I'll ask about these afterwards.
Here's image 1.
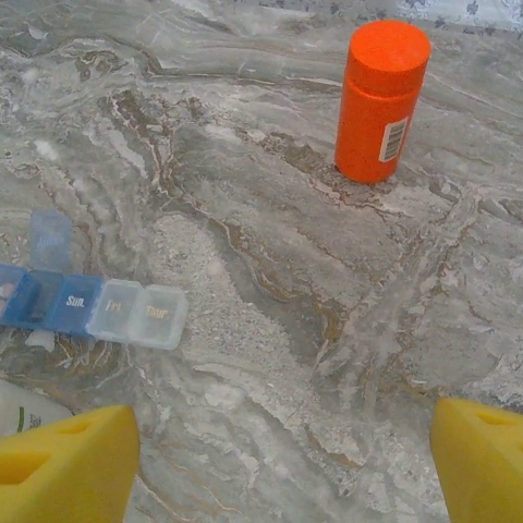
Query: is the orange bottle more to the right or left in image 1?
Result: right
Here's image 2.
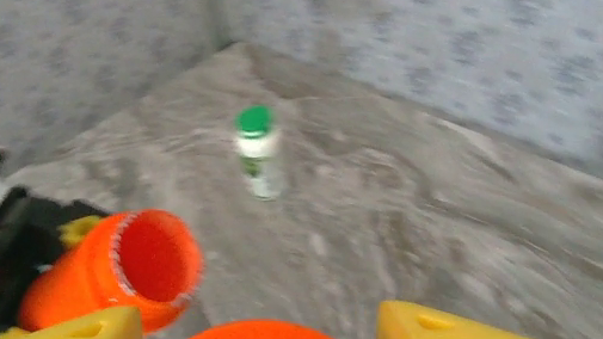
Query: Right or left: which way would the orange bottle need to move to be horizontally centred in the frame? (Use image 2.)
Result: right
